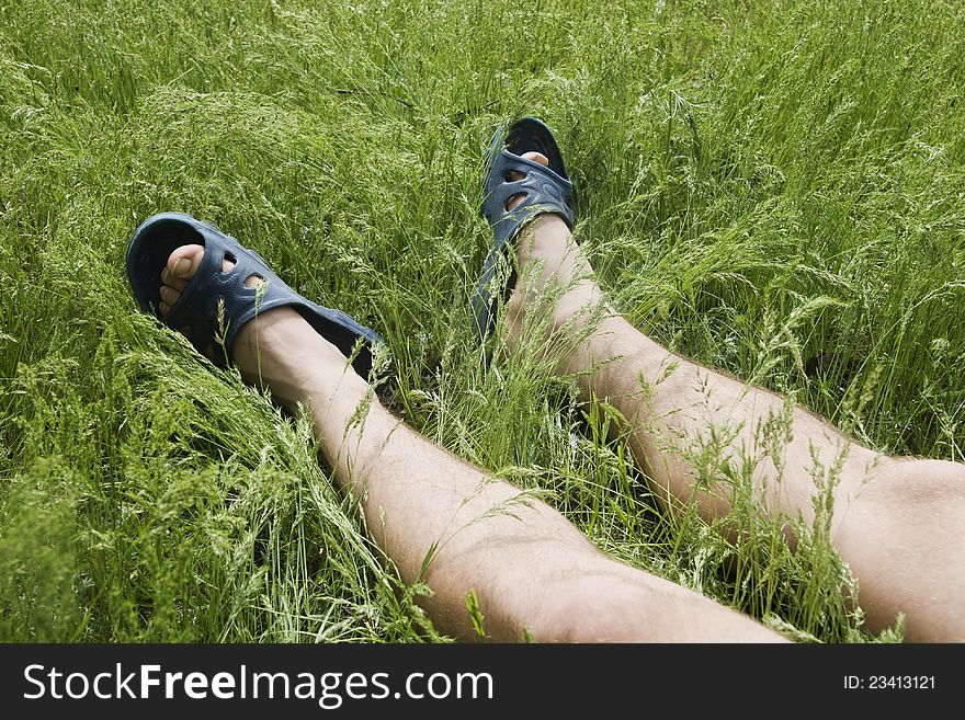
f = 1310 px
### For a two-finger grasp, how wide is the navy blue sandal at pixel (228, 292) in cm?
The span of the navy blue sandal at pixel (228, 292) from edge to edge is 10 cm.

